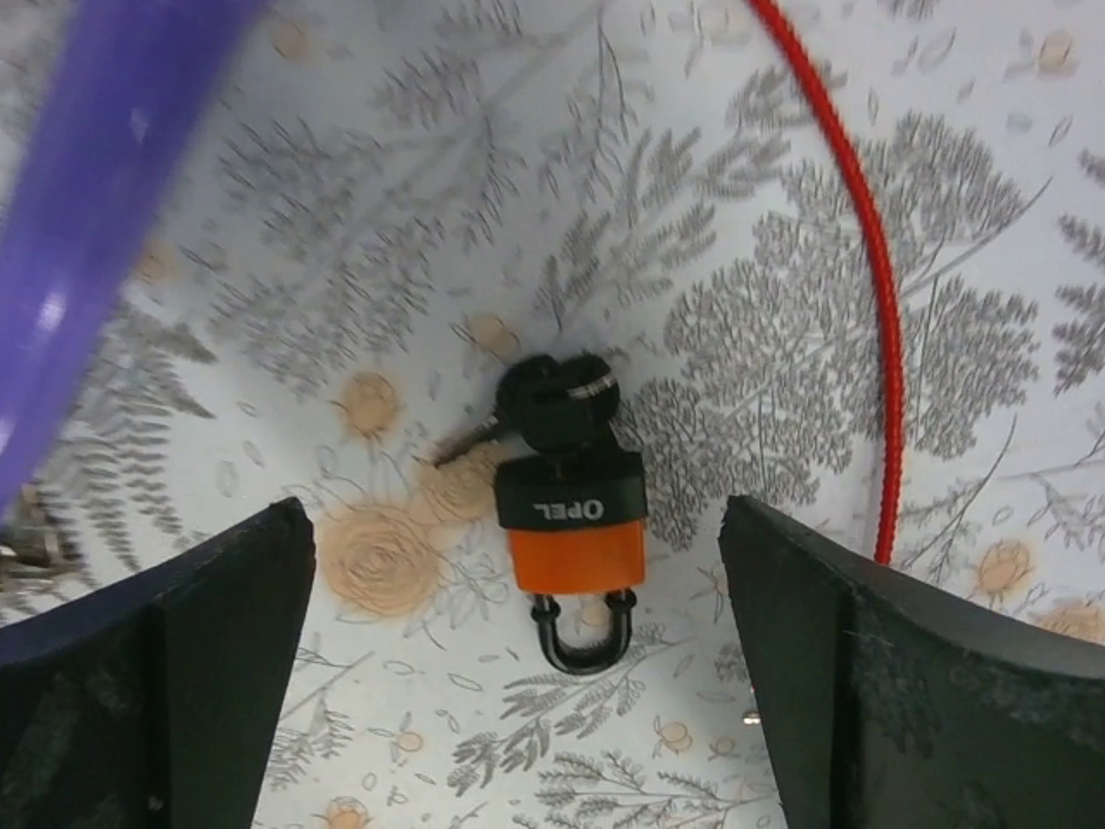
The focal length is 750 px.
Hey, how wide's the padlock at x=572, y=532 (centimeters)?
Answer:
Approximately 4.0 centimeters.
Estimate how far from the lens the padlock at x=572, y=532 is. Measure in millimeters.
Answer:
Approximately 224 millimeters.
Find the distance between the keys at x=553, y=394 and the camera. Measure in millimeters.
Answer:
Approximately 218 millimeters.
